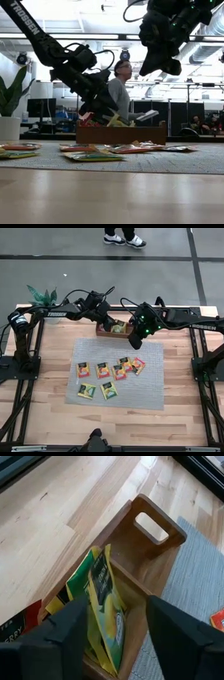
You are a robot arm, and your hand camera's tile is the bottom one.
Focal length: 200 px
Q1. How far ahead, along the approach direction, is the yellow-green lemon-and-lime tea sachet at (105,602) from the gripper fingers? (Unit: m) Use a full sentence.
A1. Depth-wise, along the approach, the yellow-green lemon-and-lime tea sachet at (105,602) lies in front of the fingers by 0.028 m.

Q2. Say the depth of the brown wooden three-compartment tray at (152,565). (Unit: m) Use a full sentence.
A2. From the lens, the brown wooden three-compartment tray at (152,565) is about 0.227 m away.

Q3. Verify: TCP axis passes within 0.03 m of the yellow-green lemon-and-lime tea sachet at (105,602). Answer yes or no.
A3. Yes

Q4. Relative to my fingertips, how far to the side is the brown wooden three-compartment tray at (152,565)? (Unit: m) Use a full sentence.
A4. Relative to the jaws, the side-to-side position of the brown wooden three-compartment tray at (152,565) is 0.045 m to the right.

